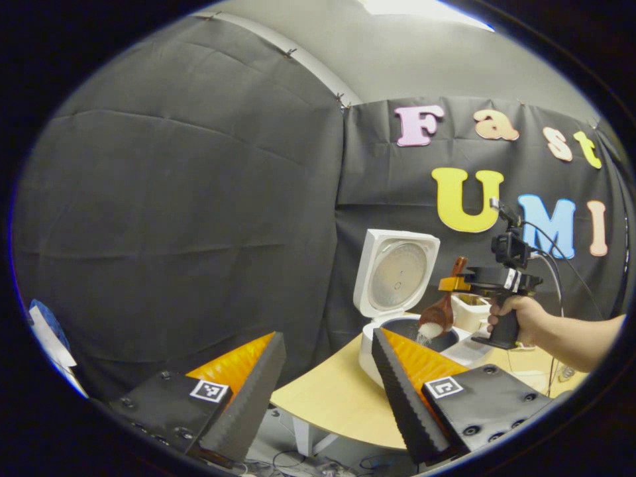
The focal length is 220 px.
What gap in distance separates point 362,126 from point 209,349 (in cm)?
154.2

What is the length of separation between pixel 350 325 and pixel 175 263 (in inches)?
38.70

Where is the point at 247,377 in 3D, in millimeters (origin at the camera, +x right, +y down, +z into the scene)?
(-38, 83, 84)

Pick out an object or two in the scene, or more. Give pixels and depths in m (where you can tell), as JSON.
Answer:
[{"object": "wooden spoon", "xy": [437, 317]}, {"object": "pale container", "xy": [472, 311], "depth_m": 0.531}, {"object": "rice cooker", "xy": [398, 326], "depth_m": 0.547}]

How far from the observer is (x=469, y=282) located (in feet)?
0.868

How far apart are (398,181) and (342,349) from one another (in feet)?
2.980

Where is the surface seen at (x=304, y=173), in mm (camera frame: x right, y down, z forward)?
(-66, -345, 952)

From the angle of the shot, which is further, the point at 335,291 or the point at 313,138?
the point at 335,291

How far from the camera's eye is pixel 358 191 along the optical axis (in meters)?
1.114

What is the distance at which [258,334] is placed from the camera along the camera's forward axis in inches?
30.52

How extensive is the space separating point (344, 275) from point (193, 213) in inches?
33.01

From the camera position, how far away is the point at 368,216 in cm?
107.0

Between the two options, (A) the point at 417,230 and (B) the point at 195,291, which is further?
(A) the point at 417,230

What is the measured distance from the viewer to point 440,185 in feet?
2.830

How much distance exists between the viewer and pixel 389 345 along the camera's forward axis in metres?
0.116

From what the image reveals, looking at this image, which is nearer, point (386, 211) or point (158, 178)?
point (158, 178)

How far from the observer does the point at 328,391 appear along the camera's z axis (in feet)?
1.379

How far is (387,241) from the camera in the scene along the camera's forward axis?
0.479m
